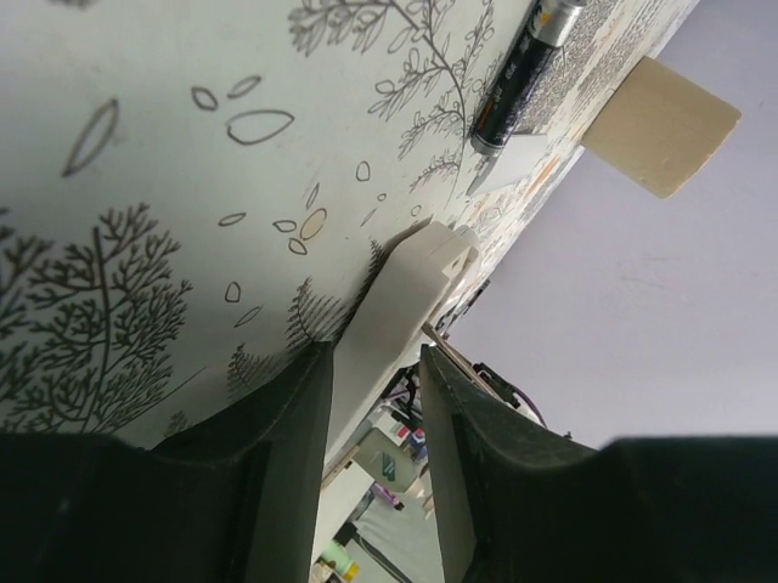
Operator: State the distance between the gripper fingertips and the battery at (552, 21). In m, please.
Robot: ~0.099 meters.
